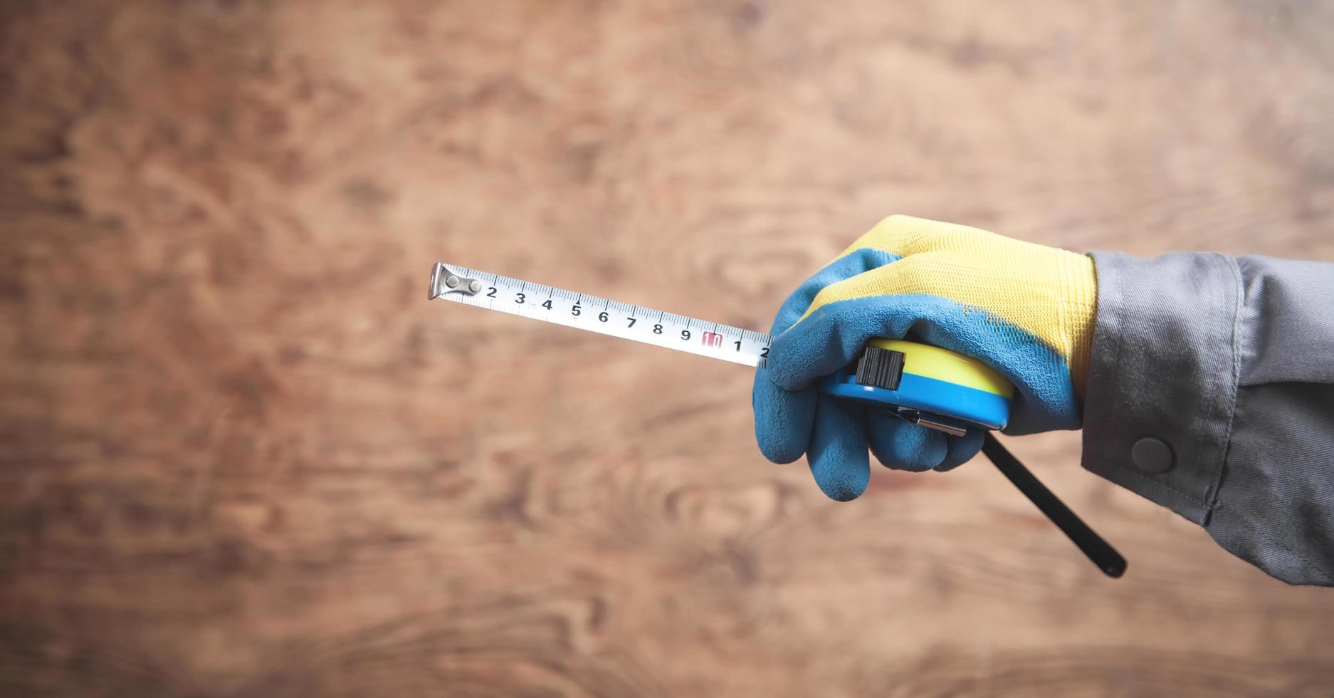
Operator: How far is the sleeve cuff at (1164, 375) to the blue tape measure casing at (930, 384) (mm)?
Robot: ~75 mm
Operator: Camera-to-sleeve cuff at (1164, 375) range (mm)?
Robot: ~286 mm
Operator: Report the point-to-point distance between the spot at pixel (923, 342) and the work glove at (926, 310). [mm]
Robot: ~14 mm
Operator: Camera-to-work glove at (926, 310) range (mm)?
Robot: ~296 mm
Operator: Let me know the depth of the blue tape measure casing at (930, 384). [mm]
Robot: ~292 mm
